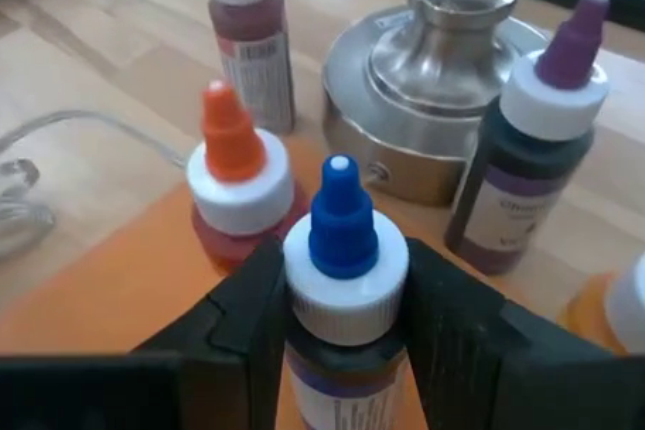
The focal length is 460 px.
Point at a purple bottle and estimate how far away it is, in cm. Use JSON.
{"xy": [535, 143], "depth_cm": 14.2}
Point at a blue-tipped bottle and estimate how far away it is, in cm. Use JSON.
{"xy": [345, 243], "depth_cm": 8.7}
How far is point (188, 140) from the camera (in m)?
0.26
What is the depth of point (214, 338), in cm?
6.1
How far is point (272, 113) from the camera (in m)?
0.24
